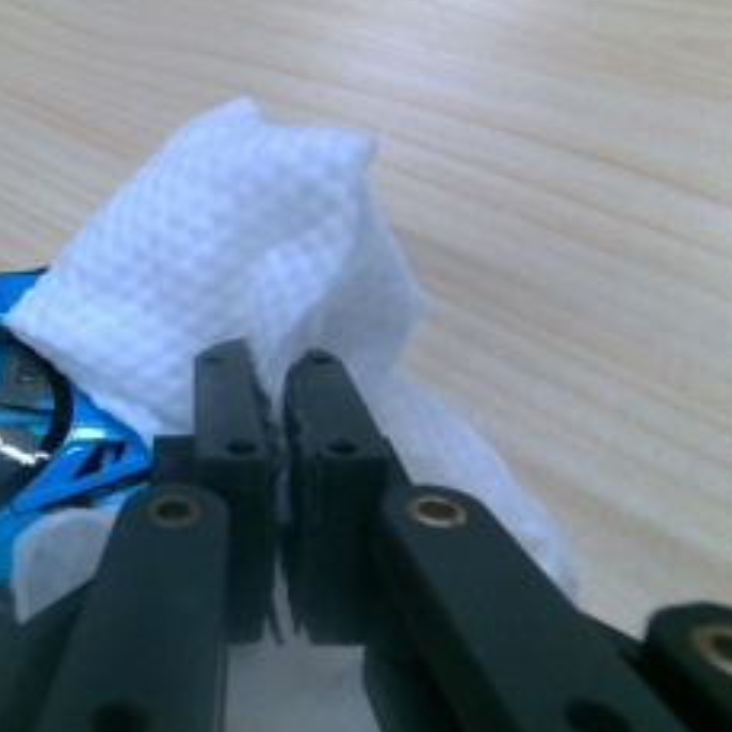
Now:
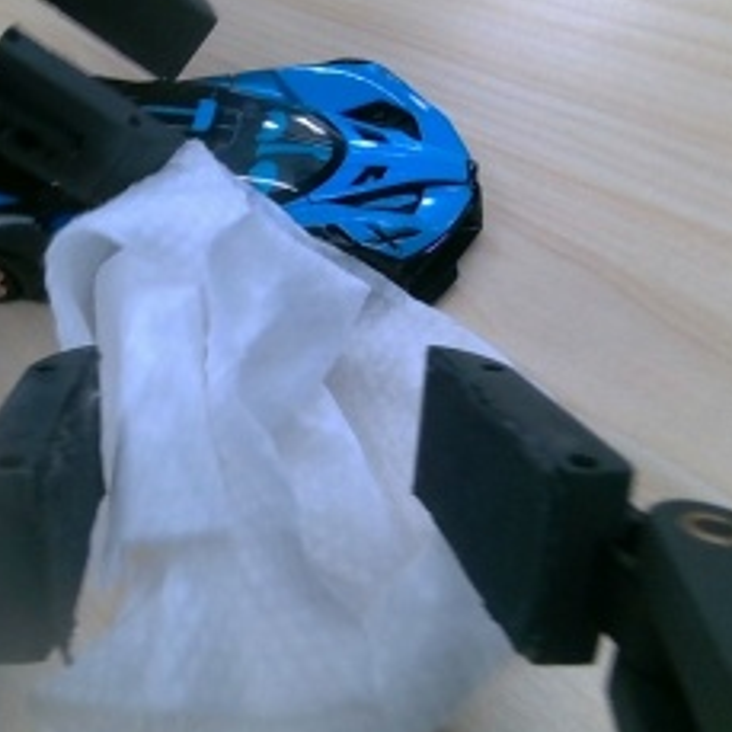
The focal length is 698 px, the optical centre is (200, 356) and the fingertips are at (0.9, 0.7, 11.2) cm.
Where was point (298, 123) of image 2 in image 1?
[11, 372]
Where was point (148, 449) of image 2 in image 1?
out of view
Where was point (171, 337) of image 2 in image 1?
out of view
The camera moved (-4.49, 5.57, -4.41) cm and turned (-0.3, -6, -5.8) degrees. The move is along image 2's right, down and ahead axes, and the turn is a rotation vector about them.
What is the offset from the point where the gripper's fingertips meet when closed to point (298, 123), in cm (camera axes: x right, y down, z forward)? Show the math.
Same point in image 1: (11, 372)
Lens distortion: small
With the camera's turn undone = (11, 372) rotated by (0.3, 6, 5.8) degrees = (87, 353)
Shift in y = 353 - 123 = 230 px
Pixels from centre = 353 - 356 = -3 px
Depth = (focal length * move down - pixels from centre * move ahead) / shift = (698 * 5.57 - (-3) * (-4.41)) / 230 = (3887.86 - 13.23) / 230 = 3874.63 / 230 = 16.8 cm
Right of the camera = (x - centre x) * depth / focal length = (298 - 200) * 16.8 / 698 = 2.4 cm
Down from the camera = (y - centre y) * depth / focal length = (123 - 356) * 16.8 / 698 = -5.6 cm
From the fingertips = (right, down, depth) - fingertips = (2.4, -5.6, 16.8) - (0.9, 0.7, 11.2) = (1.5, -6.3, 5.6) cm
Would closing now pinch that exact spot? no
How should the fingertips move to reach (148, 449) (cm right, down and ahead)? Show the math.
Same point in image 1: out of view, so can't triangulate
Estimated depth ~ 9.7 cm
Right of the camera = (x - centre x) * depth / focal length = (148 - 200) * 9.7 / 698 = -0.7 cm
Down from the camera = (y - centre y) * depth / focal length = (449 - 356) * 9.7 / 698 = 1.3 cm
From the fingertips = (right, down, depth) - fingertips = (-0.7, 1.3, 9.7) - (0.9, 0.7, 11.2) = (-1.6, 0.6, -1.5) cm
Would closing now pinch that exact spot? yes
